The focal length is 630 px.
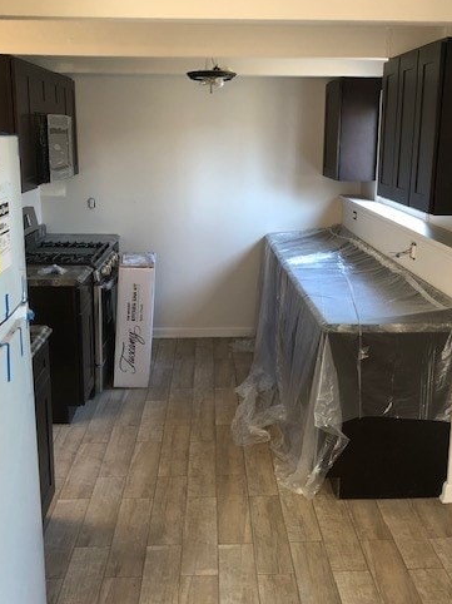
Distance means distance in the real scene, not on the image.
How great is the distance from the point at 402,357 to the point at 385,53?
1.91m

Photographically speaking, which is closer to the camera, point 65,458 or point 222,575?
point 222,575

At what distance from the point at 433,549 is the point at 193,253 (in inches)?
130

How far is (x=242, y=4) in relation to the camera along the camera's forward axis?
6.98 feet

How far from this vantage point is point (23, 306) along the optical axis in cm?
192

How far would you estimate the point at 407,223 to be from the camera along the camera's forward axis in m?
3.79

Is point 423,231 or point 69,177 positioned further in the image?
point 69,177

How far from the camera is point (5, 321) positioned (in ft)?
5.66

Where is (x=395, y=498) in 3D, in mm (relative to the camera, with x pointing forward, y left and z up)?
(3137, -840, -972)

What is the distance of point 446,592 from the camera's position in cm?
250

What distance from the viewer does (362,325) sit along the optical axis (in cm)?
291

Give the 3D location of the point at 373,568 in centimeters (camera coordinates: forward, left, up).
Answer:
(265, -62, -111)

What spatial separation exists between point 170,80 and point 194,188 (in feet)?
2.93

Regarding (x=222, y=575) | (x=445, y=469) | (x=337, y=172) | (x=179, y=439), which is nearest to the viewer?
(x=222, y=575)

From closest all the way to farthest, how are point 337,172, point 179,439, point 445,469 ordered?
point 445,469 < point 179,439 < point 337,172

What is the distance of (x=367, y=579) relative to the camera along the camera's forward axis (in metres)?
2.58

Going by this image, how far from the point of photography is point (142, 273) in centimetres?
452

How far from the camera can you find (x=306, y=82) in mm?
5115

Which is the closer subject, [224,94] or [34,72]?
[34,72]

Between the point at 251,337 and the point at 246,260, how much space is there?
0.71m

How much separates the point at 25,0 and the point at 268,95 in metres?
3.28

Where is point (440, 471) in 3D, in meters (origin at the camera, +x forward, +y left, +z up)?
(3.10, -1.05, -0.83)

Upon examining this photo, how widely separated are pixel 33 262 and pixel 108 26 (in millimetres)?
1645
